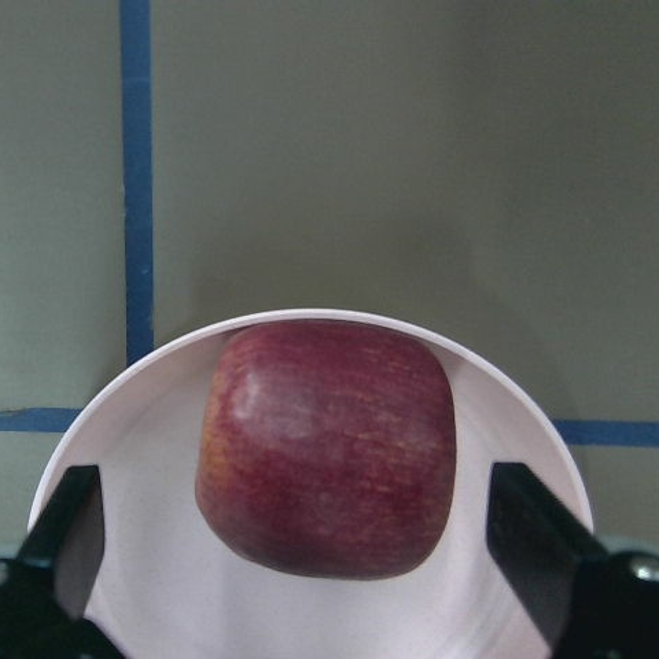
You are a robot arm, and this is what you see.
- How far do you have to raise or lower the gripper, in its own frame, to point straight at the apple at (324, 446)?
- A correction of 1.0 centimetres up.
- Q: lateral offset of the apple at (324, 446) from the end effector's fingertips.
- Approximately 0.7 centimetres right.
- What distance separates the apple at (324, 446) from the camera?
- Its depth is about 15.5 centimetres.
